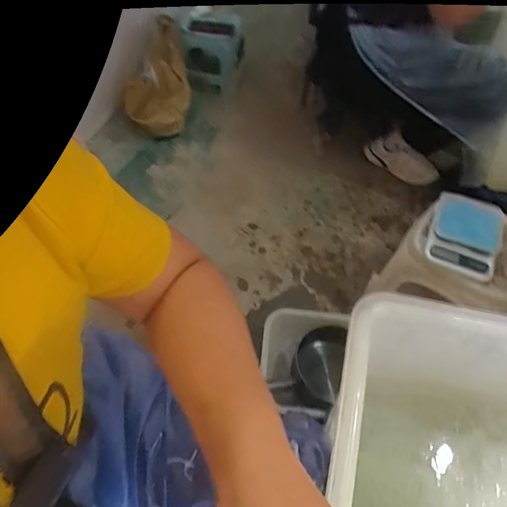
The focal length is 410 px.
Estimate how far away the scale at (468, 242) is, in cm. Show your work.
Edge pixels: (428, 224), (501, 247)
Physical size: about 12.8 cm
Size in the image = sqrt((501 - 428)^2 + (247 - 224)^2) = 77 px
Distance = focal length * physical size / size in the image = 410 * 12.8 / 77 = 68.2 cm
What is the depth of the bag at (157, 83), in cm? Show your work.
Edge pixels: (175, 20), (143, 130)
Physical size: about 33.5 cm
Size in the image = sqrt((175 - 143)^2 + (130 - 20)^2) = 115 px
Distance = focal length * physical size / size in the image = 410 * 33.5 / 115 = 119.4 cm
